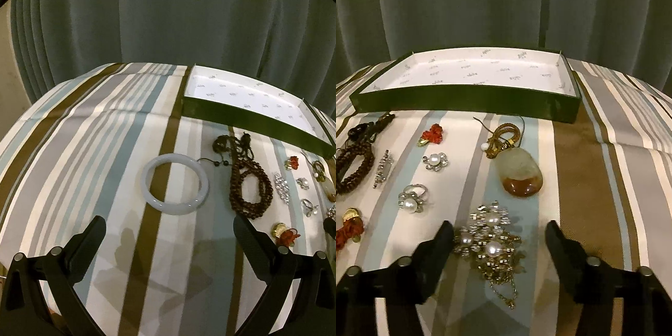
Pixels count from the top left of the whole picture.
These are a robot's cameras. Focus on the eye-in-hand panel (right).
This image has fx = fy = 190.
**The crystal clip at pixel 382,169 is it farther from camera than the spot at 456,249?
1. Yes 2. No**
1.

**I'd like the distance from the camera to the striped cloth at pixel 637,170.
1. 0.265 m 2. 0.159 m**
2.

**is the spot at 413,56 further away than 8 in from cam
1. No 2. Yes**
2.

